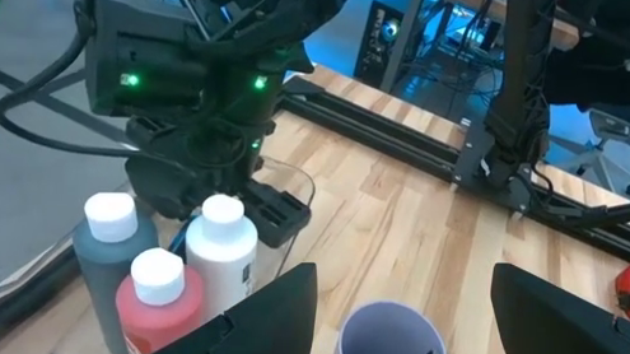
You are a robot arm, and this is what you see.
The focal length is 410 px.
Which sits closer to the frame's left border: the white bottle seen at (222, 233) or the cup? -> the white bottle
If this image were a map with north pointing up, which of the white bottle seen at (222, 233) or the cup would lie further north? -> the white bottle
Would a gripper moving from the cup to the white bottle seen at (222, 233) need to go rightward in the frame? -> no
